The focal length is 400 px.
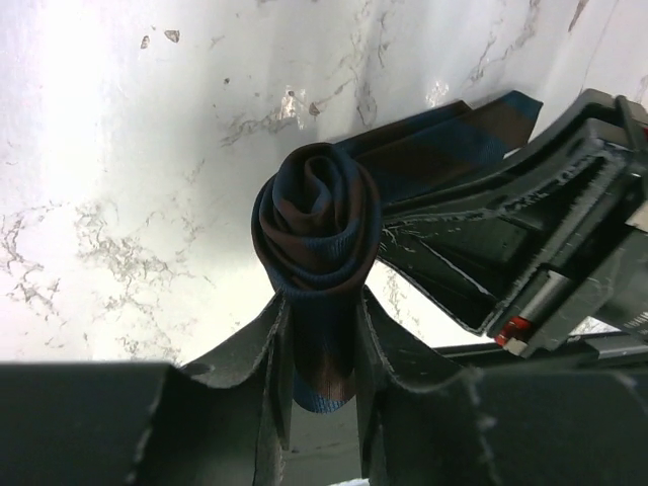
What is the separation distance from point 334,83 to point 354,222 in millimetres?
97

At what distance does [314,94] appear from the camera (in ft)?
0.647

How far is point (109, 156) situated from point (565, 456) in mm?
197

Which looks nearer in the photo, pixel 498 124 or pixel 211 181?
pixel 211 181

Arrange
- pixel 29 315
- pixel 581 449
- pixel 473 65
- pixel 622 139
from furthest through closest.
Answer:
1. pixel 473 65
2. pixel 29 315
3. pixel 622 139
4. pixel 581 449

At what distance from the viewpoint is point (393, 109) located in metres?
0.215

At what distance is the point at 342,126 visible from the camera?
20.9 cm

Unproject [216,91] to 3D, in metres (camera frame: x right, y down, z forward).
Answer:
(-0.052, -0.070, 0.181)

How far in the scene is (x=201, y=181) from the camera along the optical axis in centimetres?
19.7

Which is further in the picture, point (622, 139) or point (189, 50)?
point (189, 50)

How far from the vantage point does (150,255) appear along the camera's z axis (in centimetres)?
20.5

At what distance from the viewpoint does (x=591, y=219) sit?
5.19 inches

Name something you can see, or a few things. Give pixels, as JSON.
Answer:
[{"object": "tie", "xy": [316, 228]}]

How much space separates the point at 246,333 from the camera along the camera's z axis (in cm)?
9.6

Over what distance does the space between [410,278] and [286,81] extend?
4.45 inches

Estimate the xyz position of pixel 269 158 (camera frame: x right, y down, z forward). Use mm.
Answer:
(-31, -44, 204)

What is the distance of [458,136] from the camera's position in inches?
8.94

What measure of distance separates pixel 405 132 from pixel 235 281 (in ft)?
0.418
